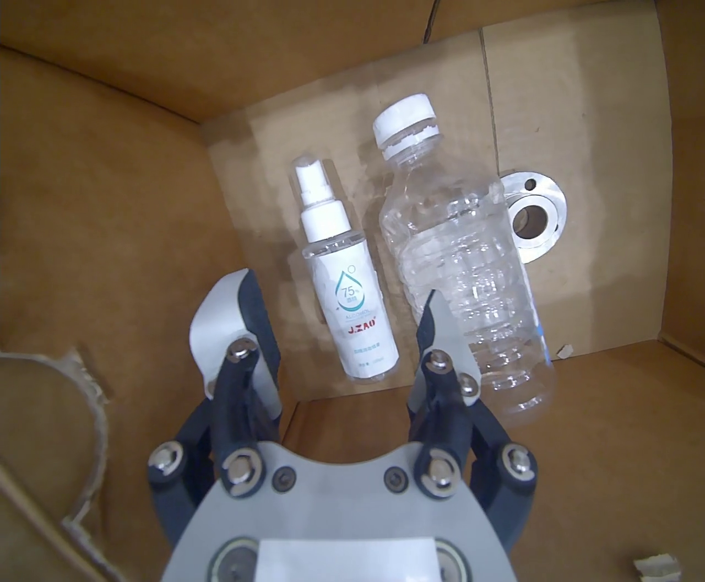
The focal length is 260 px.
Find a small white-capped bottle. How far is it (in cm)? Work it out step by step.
Pixel: (336, 255)
Edges: (312, 278), (370, 258)
Span in pixels = √((370 - 312)² + (278 - 258)²) = 61 px
Actual span ≈ 3.5 cm
Distance from the camera = focal length × actual span / span in pixels = 260 × 3.5 / 61 = 14.9 cm
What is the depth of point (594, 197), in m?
0.15
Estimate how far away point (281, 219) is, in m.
0.18
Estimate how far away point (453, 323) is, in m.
0.11
